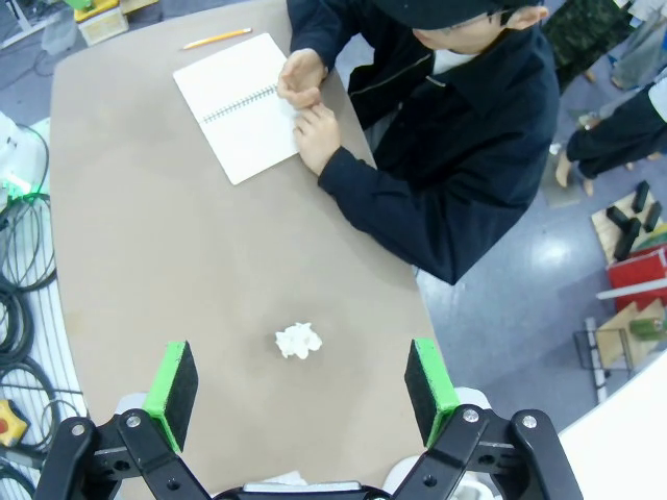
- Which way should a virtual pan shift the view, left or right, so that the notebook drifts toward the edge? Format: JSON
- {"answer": "right"}
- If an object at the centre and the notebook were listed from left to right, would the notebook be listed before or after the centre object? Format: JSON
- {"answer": "before"}
